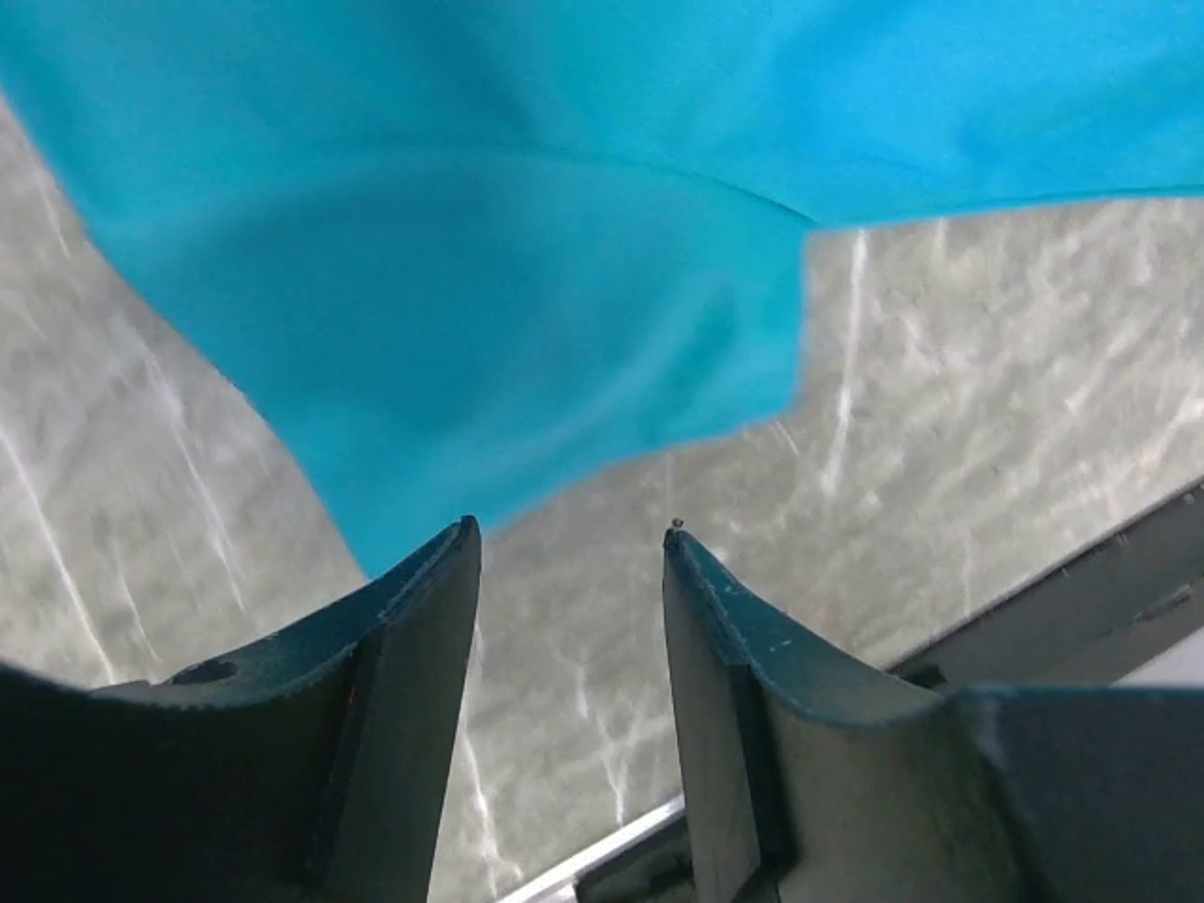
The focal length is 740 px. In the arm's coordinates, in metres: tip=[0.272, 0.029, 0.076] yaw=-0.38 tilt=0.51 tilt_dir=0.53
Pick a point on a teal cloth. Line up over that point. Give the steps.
Teal cloth: at (478, 239)
Going straight down, the gripper lands at: (501, 413)
Gap right in the image ≈ -0.003 m
Gap up in the image ≈ 0.048 m
Image right, in the arm's axes = (cos(yaw), sin(yaw)) = (cos(-0.38), sin(-0.38)) = (0.929, -0.371)
Image up, in the arm's axes = (-sin(yaw), cos(yaw)) = (0.371, 0.929)
Move = gap right × image right + gap up × image up = -0.003 × (0.929, -0.371) + 0.048 × (0.371, 0.929) = (0.015, 0.046) m
Target = tip + move = (0.272, 0.029) + (0.015, 0.046) = (0.287, 0.075) m
Distance to move = √(0.015² + 0.046²) = 0.048 m
Lined up to begin with (within 0.02 m)? 0.048 ≥ 0.02, so no
